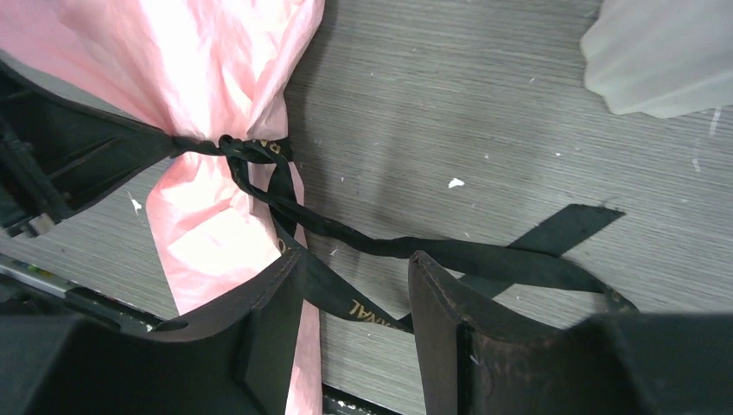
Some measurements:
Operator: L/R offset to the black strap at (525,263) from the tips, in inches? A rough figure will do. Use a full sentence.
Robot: The side-to-side move that centers the gripper on the black strap at (525,263) is 5 in to the right.
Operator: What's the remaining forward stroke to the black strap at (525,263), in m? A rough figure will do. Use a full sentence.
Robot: Counting only the direction the gripper points, the black strap at (525,263) is ahead of the jaw tips by 0.06 m.
